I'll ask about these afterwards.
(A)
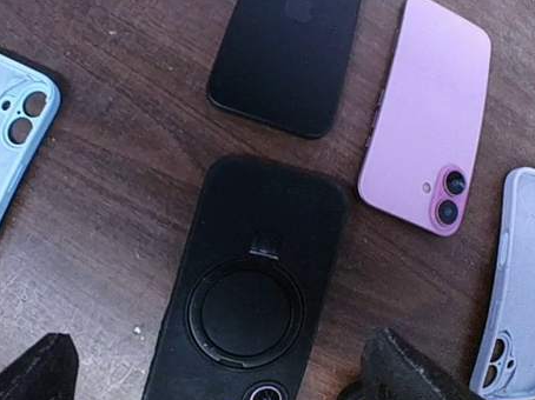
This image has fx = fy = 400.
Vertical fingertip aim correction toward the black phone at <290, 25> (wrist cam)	up
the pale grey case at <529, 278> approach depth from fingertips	7.7 cm
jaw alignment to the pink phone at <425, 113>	12.3 cm right, 2.0 cm up
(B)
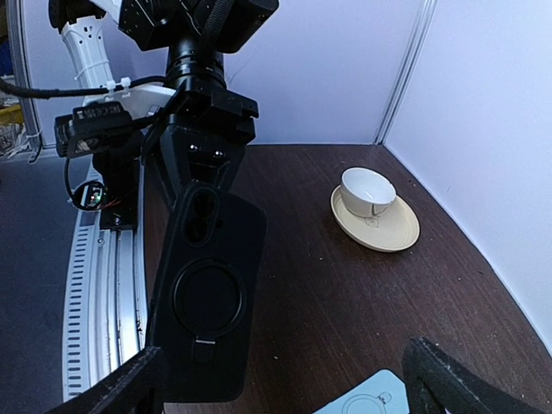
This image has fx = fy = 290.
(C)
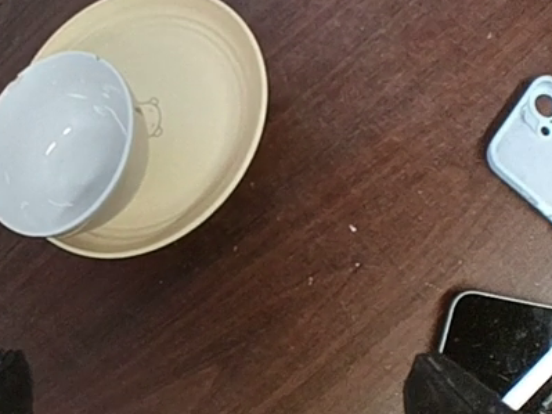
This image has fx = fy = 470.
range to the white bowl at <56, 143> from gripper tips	24.8 cm
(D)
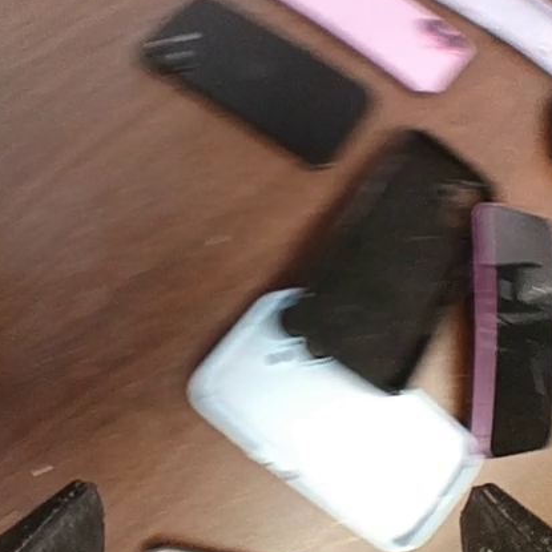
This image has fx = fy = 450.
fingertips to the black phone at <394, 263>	17.6 cm
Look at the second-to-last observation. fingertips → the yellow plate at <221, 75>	24.0 cm
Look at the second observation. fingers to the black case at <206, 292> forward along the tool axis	8.2 cm
